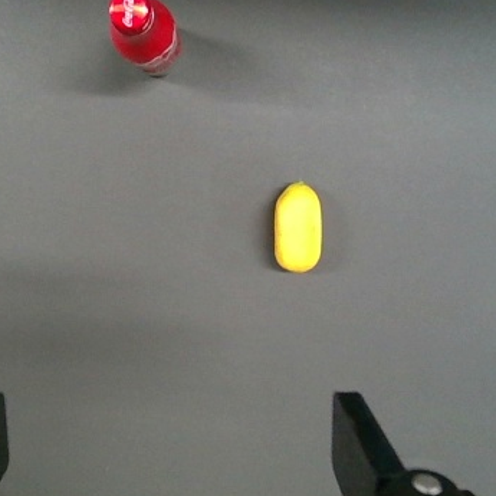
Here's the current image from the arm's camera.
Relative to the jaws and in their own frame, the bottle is 29mm to the left, 149mm up and 252mm forward.
